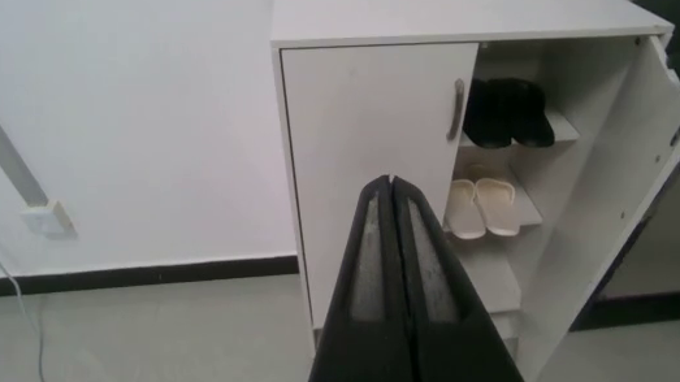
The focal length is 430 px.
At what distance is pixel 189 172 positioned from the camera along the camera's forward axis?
953 millimetres

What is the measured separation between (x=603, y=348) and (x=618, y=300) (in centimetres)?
14.7

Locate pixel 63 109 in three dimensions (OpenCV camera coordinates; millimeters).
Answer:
(-526, -154, 837)

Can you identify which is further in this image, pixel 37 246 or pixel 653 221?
pixel 37 246

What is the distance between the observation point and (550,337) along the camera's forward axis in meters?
0.844

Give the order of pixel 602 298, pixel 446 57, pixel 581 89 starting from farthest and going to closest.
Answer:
1. pixel 602 298
2. pixel 581 89
3. pixel 446 57

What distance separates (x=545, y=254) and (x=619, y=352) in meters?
0.440

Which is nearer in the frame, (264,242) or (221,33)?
(221,33)

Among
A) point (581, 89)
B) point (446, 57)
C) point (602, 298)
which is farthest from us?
point (602, 298)

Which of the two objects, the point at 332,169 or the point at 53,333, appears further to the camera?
the point at 53,333

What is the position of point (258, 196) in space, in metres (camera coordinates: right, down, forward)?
(-0.191, 0.014, 1.014)

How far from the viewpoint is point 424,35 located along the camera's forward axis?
20.04 inches

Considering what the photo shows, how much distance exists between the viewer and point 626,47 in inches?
23.50

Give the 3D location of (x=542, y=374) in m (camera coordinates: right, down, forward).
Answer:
(0.487, 0.441, 0.984)

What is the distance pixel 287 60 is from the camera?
506 millimetres

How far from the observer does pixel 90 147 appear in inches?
35.18

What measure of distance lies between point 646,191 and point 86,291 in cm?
127.6

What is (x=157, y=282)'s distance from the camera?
1.160 m

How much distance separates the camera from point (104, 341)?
3.485ft

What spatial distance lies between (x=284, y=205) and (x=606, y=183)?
0.669m

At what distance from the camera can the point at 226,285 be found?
1.158 metres

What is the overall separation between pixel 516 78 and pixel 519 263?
1.366 feet

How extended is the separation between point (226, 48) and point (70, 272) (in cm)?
76.5
